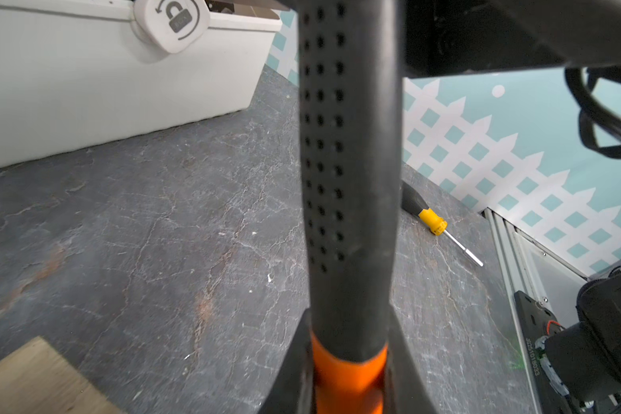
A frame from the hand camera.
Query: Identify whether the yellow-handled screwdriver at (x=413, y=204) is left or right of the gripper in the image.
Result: right
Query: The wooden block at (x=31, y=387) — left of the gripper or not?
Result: yes
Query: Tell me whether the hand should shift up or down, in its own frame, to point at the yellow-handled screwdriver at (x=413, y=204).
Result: down
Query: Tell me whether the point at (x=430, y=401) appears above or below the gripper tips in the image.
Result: below
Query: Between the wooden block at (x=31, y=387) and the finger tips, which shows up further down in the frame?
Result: the wooden block at (x=31, y=387)
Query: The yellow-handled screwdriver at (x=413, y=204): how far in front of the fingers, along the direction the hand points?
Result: about 29.2 centimetres
